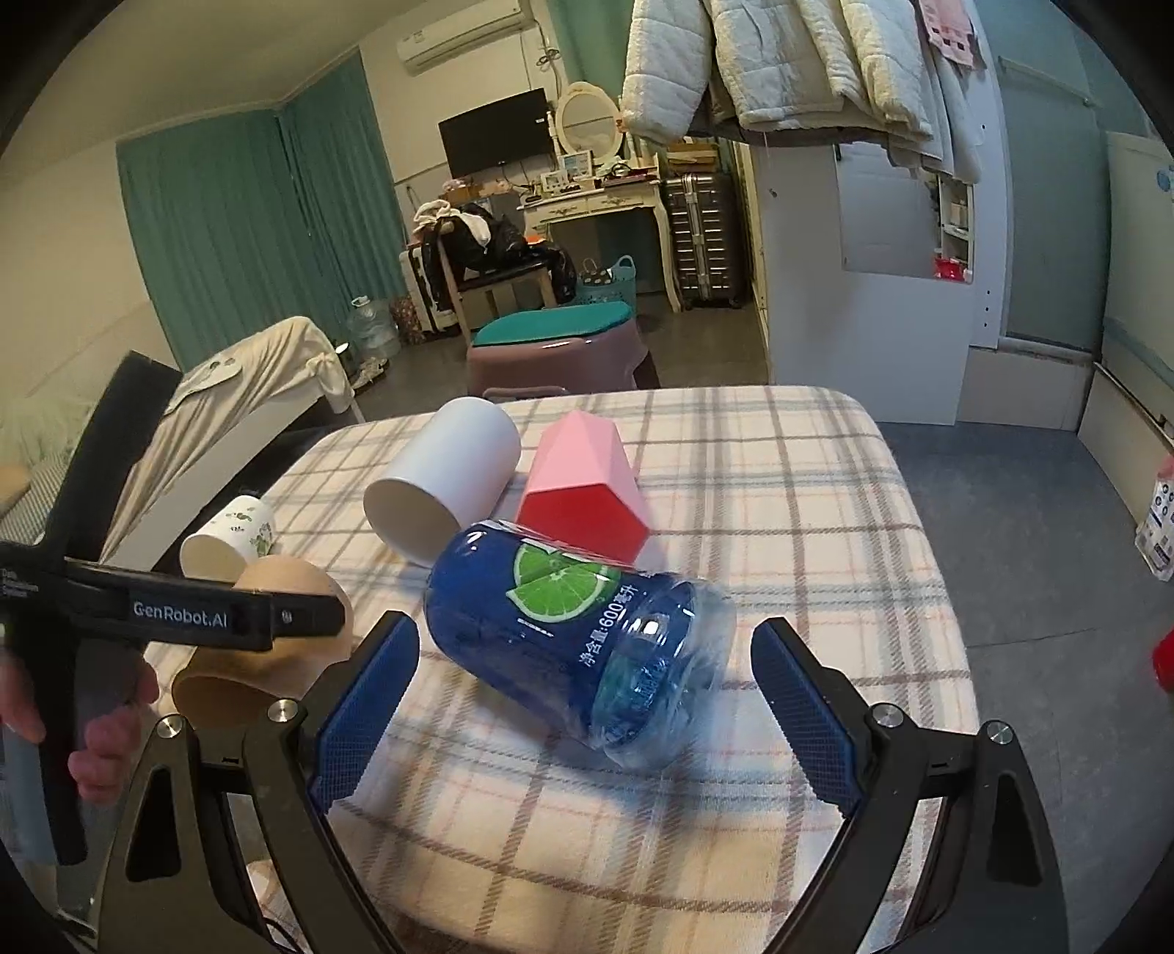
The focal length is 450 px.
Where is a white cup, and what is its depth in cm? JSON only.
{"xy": [446, 481], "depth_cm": 23.6}
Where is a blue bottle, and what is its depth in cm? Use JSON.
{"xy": [617, 657], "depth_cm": 12.4}
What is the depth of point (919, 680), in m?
0.141
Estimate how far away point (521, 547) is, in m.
0.166
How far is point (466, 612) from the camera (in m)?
0.154
